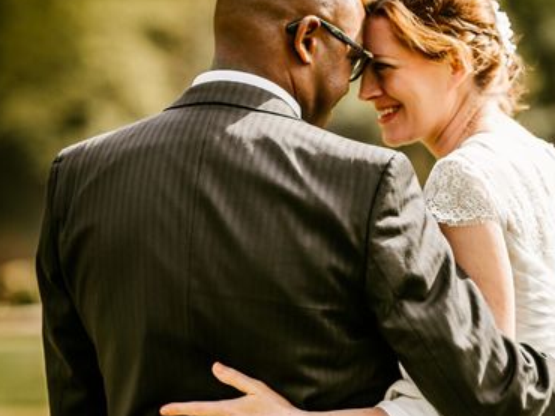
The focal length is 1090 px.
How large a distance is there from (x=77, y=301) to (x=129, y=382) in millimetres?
235

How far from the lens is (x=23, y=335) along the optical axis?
19.4 meters

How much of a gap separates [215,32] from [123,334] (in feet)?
2.16

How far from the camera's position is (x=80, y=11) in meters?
30.8

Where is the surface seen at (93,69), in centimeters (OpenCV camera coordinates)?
(-506, -381, 3069)

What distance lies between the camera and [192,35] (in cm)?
2957

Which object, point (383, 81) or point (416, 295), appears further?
point (383, 81)

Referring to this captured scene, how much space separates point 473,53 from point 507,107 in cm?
24

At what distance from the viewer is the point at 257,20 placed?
2.22 meters

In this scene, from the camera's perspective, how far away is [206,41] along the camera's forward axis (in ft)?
99.9

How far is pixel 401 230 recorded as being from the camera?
6.74 ft

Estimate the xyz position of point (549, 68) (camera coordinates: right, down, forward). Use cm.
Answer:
(852, -437, 3376)

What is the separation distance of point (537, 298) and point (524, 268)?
0.07 meters

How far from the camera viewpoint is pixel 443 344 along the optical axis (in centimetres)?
202

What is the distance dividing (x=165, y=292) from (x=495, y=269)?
680 mm

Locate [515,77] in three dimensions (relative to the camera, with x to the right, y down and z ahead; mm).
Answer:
(610, -335, 2772)

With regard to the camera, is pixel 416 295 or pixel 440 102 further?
pixel 440 102

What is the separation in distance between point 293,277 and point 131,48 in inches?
1168

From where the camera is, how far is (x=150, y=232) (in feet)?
7.03

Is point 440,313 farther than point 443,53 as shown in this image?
No

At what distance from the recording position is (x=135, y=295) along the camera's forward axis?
2.15m
